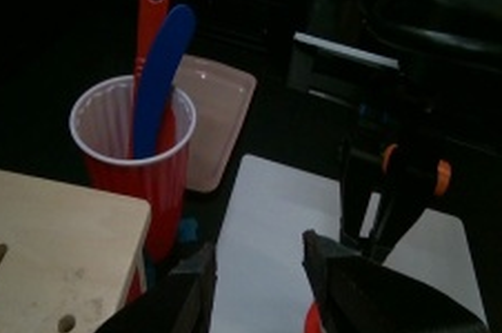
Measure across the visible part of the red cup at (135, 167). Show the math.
Actual size ≈ 7.2 cm
Edge pixels: (85, 159), (184, 175)
Size in the image = √((184 - 85)² + (175 - 159)²) = 100 px
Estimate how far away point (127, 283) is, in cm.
19.1
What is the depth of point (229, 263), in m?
0.33
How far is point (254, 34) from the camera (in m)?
0.60
